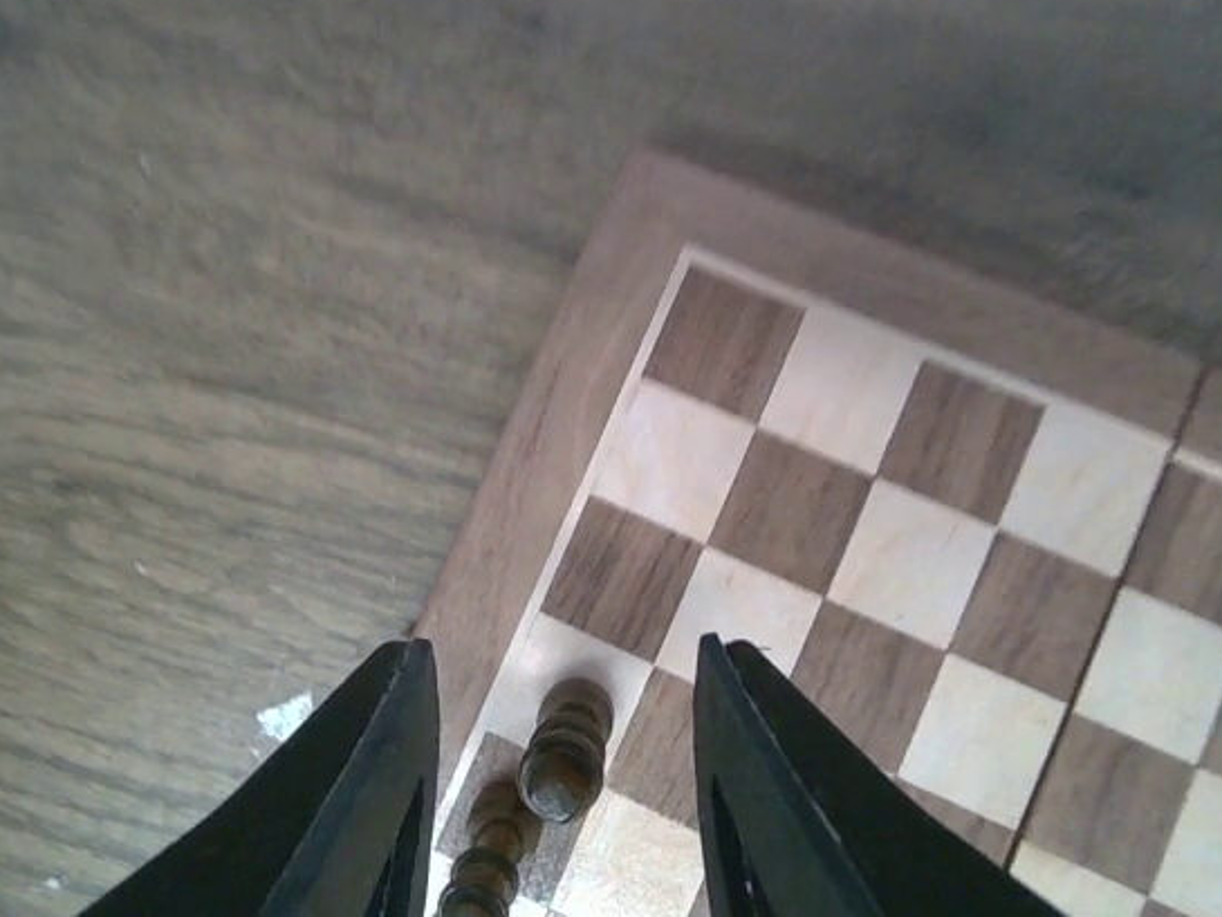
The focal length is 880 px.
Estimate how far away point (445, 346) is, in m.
0.24
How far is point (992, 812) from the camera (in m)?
0.20
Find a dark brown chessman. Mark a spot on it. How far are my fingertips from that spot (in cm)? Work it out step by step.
Where the fingertips would meet: pixel (564, 694), depth ≈ 9.5 cm
Dark brown chessman: pixel (561, 770), depth ≈ 15.7 cm
Forward = object depth - fingertip depth = 15.7 - 9.5 = 6.2 cm
Right of the fingertips ≈ 0.1 cm
Down from the fingertips ≈ 3.6 cm
Straight-line distance = √(forward² + right² + down²) = √(6.2² + 0.1² + 3.6²) = 7.2 cm
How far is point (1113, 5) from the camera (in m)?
0.24
